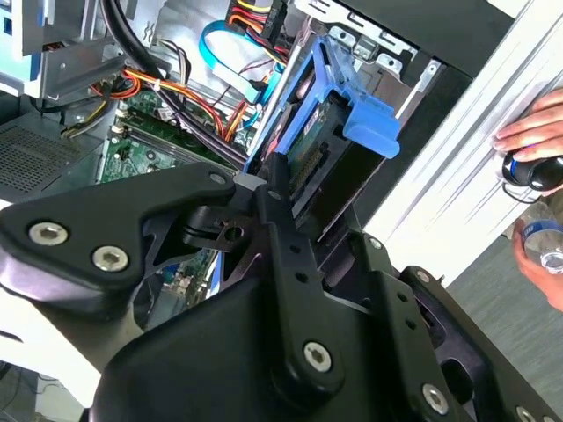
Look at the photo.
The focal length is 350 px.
Q: What's the camera depth reading for the spot at <61, 126>?
A: 40.5cm
B: 131.1cm
C: 72.9cm
D: 235.8cm
A: A
Q: Calculate the distance from the spot at <271, 396> to the spot at <401, 46>.
A: 77.9cm
B: 40.2cm
C: 20.7cm
D: 151.2cm
A: C
Q: The spot at <97, 31> is how far from the camera?
A: 46.6cm
B: 27.6cm
A: B
Q: Which one is more distant from the lens: the spot at <73, 187> or the spot at <296, 272>?
A: the spot at <296, 272>
B: the spot at <73, 187>
A: B
Q: What's the distance from my viewpoint to the spot at <464, 280>?
A: 164.4cm
B: 349.1cm
C: 741.3cm
D: 1574.3cm
A: A
Q: What is the depth value of the spot at <401, 46>?
A: 39.6cm
B: 76.3cm
C: 10.6cm
D: 20.5cm
A: D
Q: need distance the spot at <97, 31> to the spot at <296, 272>
A: 6.6cm
B: 29.1cm
C: 3.2cm
D: 13.9cm
A: B
Q: How far off is the spot at <271, 396> from whoever took this picture?
A: 3.2cm
B: 6.3cm
A: B
